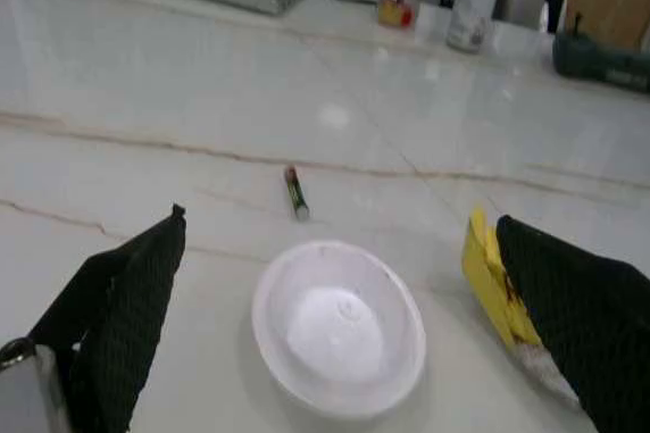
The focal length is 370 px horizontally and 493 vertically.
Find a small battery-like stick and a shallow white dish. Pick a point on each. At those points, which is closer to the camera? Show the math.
Small battery-like stick: at (301, 210), depth ≈ 26.5 cm
Shallow white dish: at (336, 322), depth ≈ 21.1 cm
Comparison: 21.1 < 26.5
Answer: shallow white dish
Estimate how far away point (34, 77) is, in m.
0.379
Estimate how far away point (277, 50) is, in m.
0.475
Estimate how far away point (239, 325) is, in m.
0.207
